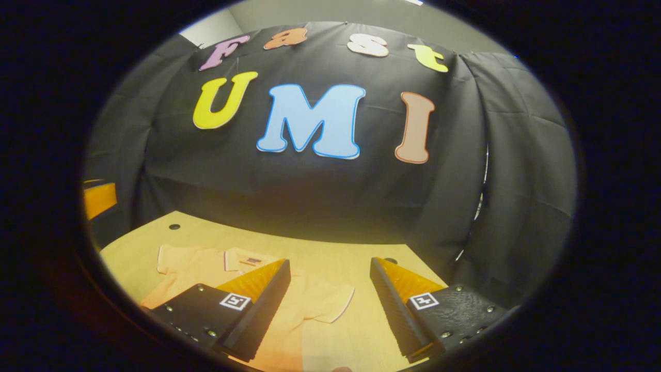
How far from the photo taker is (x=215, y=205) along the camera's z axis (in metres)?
0.542

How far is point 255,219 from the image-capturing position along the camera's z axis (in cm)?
56.8

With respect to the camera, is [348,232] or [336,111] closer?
[336,111]

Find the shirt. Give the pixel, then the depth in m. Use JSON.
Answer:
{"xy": [310, 310], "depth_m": 0.268}

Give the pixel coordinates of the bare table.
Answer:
(361, 320)

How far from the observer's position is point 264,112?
48.4 centimetres

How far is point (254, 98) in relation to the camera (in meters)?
0.471

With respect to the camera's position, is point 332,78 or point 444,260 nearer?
point 332,78

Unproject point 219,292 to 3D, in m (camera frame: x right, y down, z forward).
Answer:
(-0.065, 0.068, 0.061)

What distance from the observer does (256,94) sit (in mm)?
469

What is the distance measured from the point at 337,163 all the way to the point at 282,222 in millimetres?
313

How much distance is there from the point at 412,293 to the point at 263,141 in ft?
1.883

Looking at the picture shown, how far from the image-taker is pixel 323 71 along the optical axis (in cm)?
45.3

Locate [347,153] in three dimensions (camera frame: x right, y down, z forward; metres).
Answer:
(0.055, -0.136, 0.514)

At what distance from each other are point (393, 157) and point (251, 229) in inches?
23.96

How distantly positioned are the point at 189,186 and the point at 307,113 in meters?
0.591

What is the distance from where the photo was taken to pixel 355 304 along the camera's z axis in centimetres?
29.8

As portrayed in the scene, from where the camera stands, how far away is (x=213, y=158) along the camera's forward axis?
501mm

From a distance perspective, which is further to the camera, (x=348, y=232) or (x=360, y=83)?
(x=348, y=232)
